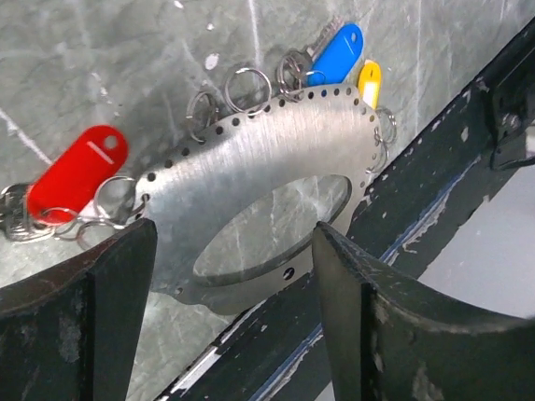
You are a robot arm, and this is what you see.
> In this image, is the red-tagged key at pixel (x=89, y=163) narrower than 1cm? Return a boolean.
False
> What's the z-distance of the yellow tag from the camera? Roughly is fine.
Roughly 25cm.
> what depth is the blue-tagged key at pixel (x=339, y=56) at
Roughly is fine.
That's 23cm.
